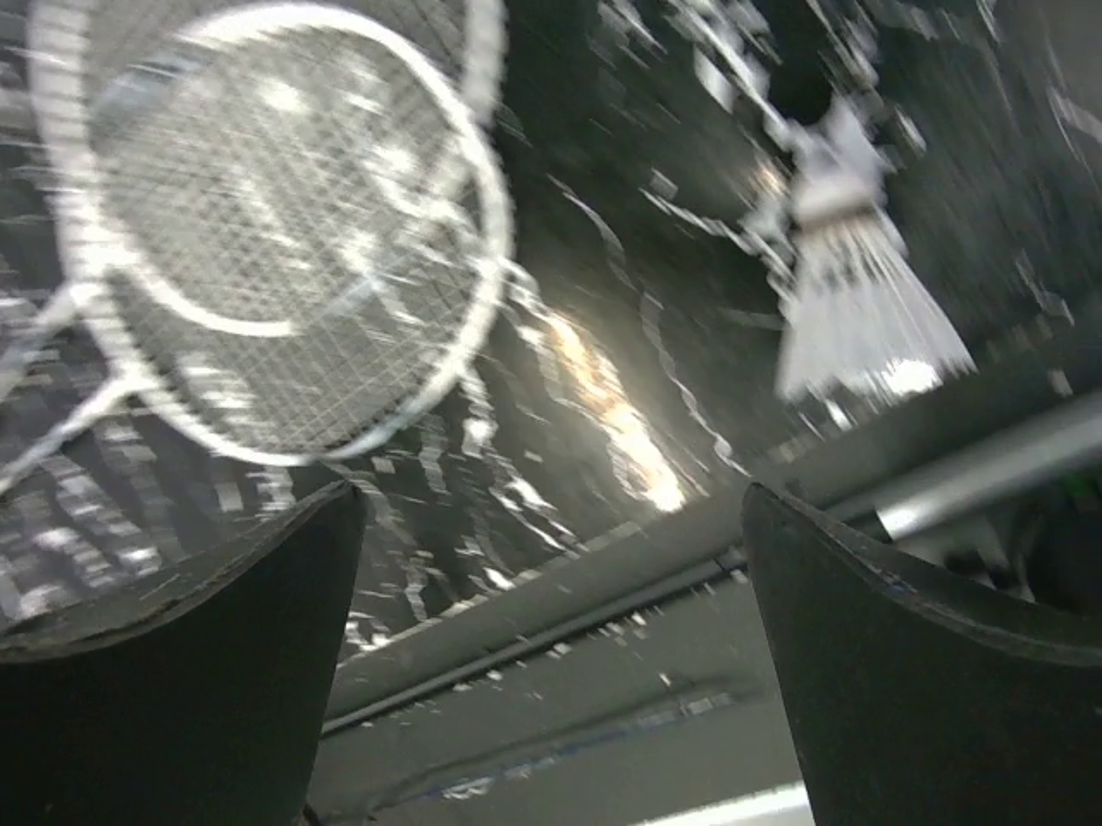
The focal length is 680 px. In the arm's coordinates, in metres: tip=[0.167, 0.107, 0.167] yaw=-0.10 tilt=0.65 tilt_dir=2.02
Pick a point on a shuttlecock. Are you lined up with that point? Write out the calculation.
Shuttlecock: at (866, 331)
Going straight down, the gripper lands at: (688, 354)
Offset right in the image: about 0.068 m
Offset up in the image: about 0.014 m
Image right, in the arm's axes = (cos(yaw), sin(yaw)) = (cos(-0.10), sin(-0.10)) = (0.995, -0.100)
Image up, in the arm's axes = (-sin(yaw), cos(yaw)) = (0.100, 0.995)
Move = offset right * image right + offset up * image up = 0.068 * (0.995, -0.100) + 0.014 * (0.100, 0.995) = (0.069, 0.007) m
Goal = tip + move = (0.167, 0.107) + (0.069, 0.007) = (0.236, 0.114) m
Distance to move = sqrt(0.069^2 + 0.007^2) = 0.069 m
Lined up (within 0.02 m)? 0.069 >= 0.02, so no
